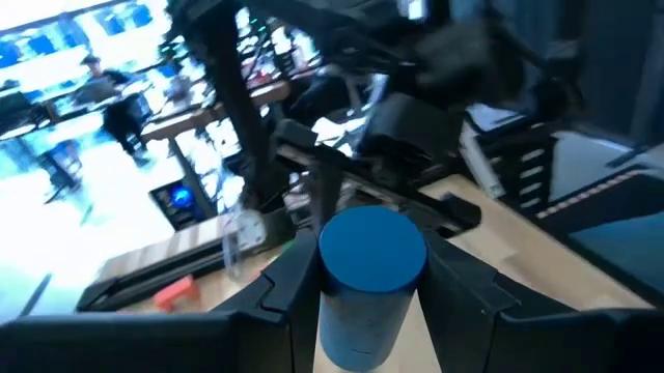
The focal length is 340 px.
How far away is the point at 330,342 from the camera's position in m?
0.112

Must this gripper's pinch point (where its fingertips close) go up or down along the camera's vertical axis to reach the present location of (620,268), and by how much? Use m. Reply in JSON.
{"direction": "down", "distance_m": 0.077}

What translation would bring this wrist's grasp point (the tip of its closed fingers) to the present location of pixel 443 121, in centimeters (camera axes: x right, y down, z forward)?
(6.6, -6.7, 12.5)

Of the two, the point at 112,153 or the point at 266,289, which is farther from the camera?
the point at 112,153

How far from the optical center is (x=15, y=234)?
3.153 m

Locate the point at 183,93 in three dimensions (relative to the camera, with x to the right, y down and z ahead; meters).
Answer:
(-0.948, -0.600, 2.085)

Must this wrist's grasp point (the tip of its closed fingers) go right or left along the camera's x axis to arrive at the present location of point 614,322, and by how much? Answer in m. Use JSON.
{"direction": "right", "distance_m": 0.021}

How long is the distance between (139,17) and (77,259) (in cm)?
221.2

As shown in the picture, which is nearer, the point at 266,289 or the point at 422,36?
the point at 266,289

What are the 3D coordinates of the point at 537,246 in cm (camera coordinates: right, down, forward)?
(28.2, 7.8, 46.3)

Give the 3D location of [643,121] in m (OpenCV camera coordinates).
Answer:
(1.592, -0.351, 1.714)

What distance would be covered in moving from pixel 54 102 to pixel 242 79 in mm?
3835

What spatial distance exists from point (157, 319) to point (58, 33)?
415.9 centimetres

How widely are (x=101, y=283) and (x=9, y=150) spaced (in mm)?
3978

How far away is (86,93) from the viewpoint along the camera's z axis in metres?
3.252

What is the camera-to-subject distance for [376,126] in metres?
0.258

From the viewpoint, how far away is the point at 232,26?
0.446m

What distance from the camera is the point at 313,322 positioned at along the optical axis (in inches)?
3.32

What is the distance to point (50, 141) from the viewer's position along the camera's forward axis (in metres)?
3.383

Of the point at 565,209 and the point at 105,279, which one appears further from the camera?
the point at 565,209

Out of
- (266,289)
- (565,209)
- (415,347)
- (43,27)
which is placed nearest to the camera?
(266,289)

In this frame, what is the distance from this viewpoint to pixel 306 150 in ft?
0.861

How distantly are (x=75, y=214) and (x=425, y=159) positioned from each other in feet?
12.681

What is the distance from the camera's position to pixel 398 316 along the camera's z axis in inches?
3.81

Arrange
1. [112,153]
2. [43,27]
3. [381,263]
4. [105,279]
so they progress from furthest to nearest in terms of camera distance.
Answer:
[112,153] > [43,27] > [105,279] > [381,263]

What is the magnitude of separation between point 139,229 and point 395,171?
111.06 inches

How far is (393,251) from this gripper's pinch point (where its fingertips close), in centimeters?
2.1
